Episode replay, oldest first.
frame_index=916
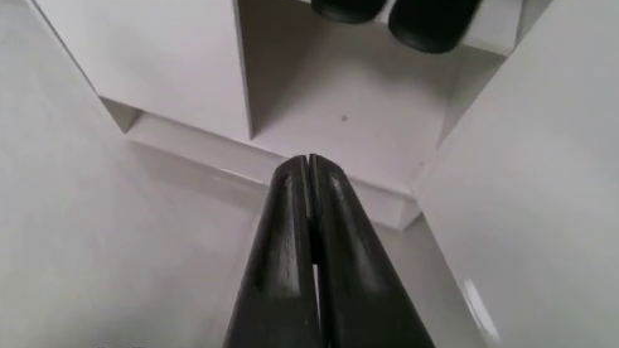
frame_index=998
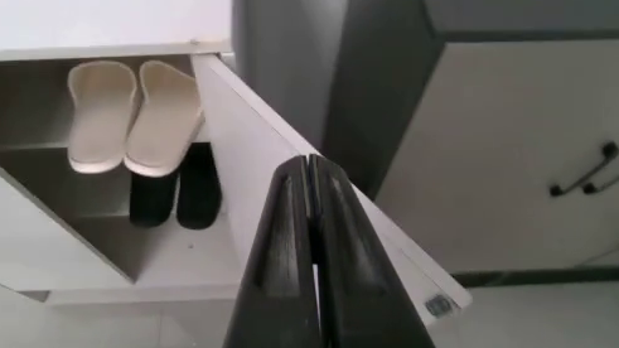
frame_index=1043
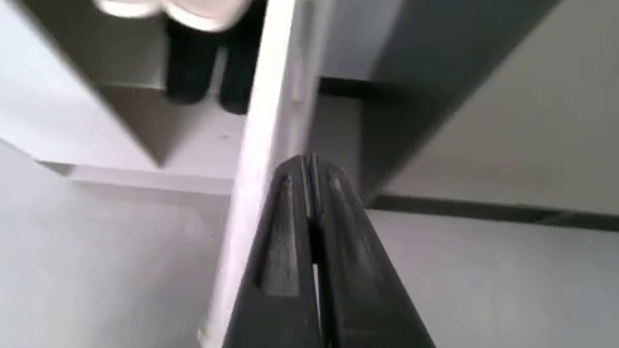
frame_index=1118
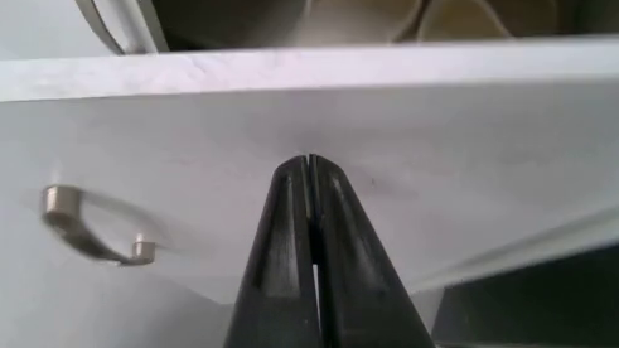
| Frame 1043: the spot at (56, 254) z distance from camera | 98 cm. |
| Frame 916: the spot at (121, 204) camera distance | 71 cm. |
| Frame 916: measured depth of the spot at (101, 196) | 71 cm. |
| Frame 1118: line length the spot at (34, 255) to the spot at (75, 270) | 11 cm. |
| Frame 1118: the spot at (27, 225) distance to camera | 94 cm. |
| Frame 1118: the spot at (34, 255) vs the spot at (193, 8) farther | The spot at (34, 255). |
